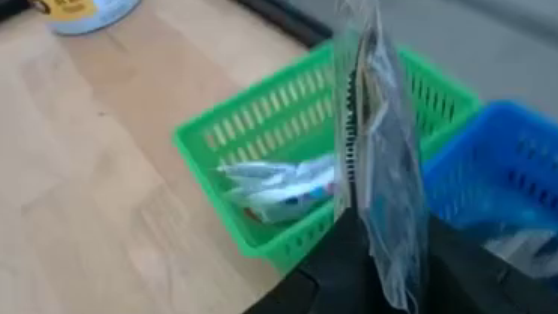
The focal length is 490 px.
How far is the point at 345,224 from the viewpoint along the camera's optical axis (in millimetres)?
95

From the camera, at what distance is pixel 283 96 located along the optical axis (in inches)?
12.75

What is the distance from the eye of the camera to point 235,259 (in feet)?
1.020

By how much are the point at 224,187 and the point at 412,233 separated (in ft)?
0.750

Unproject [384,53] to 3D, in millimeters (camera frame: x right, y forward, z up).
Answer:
(19, 88, 19)

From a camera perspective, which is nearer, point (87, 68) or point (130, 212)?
point (130, 212)

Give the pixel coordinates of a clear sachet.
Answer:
(373, 128)

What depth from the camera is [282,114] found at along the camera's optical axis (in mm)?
328

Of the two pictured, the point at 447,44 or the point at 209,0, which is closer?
the point at 209,0

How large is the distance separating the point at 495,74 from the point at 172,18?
1.249 meters

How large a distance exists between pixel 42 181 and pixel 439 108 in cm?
30.0

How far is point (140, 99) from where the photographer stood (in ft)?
1.438

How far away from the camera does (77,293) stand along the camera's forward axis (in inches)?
12.65

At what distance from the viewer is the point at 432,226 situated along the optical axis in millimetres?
92

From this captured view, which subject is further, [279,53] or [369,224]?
[279,53]

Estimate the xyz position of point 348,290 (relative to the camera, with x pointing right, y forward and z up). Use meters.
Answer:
(0.010, 0.068, -0.019)

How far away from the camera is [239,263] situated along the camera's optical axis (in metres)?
0.308

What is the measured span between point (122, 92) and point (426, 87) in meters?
0.273
